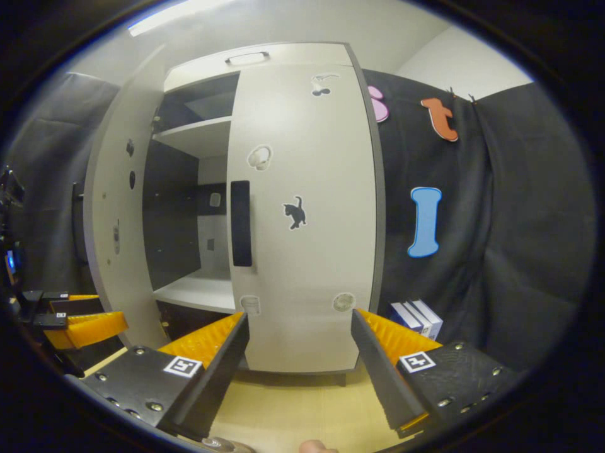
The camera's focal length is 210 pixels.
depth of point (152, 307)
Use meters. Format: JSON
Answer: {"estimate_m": 0.342}
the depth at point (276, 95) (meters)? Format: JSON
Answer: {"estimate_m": 0.308}
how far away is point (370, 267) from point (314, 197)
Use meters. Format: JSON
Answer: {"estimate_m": 0.162}
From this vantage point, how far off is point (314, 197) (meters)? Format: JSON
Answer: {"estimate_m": 0.315}
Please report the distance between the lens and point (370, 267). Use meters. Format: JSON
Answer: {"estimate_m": 0.320}
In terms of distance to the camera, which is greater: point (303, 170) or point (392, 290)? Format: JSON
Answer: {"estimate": "point (392, 290)"}
